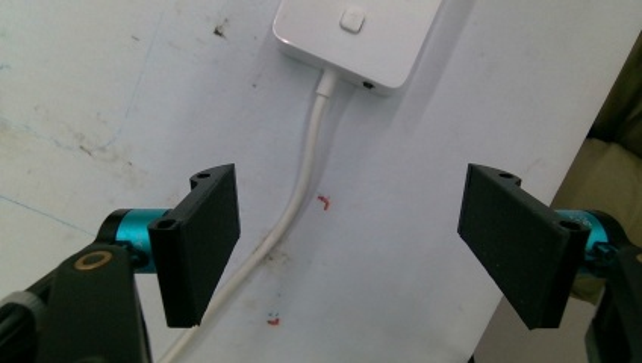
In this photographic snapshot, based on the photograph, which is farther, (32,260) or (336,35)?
(32,260)

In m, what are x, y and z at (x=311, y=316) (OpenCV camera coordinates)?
(-0.007, 0.099, 0.240)

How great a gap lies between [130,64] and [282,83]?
0.106 meters

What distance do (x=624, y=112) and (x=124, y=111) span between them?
1.644 feet

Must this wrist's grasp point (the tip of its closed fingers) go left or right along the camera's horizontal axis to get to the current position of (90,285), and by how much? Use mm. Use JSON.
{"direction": "left", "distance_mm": 51}

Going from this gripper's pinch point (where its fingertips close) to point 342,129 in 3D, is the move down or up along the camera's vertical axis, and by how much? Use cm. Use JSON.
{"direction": "up", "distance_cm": 3.8}

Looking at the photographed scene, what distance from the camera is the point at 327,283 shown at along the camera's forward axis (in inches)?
9.32

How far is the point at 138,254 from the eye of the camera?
78 millimetres

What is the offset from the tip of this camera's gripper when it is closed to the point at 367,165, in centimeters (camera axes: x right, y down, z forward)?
(2.2, -1.3, 11.6)

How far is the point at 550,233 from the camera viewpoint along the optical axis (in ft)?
0.234

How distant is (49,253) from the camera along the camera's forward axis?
0.789ft

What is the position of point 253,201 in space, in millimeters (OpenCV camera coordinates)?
(-48, 14, 232)

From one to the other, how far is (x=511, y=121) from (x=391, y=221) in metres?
0.106

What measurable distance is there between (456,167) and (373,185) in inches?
2.30

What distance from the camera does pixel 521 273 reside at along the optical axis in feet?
0.266

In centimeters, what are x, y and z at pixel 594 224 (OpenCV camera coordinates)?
(6.7, 1.1, 8.0)

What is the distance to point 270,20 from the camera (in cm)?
21.9

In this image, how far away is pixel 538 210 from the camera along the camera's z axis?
0.077m

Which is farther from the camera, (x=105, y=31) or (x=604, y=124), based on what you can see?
(x=604, y=124)

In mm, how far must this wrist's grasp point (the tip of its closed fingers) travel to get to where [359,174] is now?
118

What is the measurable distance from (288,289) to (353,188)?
87 millimetres

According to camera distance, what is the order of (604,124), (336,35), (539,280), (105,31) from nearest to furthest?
(539,280) < (336,35) < (105,31) < (604,124)

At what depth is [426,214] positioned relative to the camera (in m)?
0.230

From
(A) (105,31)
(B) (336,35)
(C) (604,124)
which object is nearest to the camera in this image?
(B) (336,35)

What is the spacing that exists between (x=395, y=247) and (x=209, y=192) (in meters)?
0.171

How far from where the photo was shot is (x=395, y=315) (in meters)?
0.238
